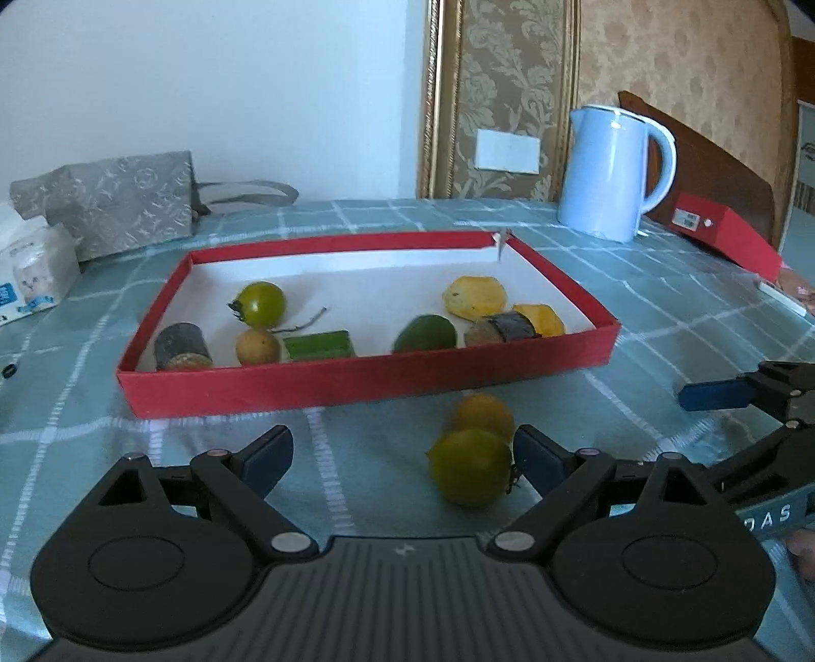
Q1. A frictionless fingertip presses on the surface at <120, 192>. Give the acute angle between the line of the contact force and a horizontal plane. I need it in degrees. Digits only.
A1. 10

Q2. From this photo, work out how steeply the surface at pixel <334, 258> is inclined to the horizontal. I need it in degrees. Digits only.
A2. 69

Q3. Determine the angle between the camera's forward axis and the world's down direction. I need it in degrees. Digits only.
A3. 58

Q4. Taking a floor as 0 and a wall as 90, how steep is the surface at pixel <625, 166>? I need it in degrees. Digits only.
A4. 83

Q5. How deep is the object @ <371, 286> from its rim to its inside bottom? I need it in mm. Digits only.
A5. 30

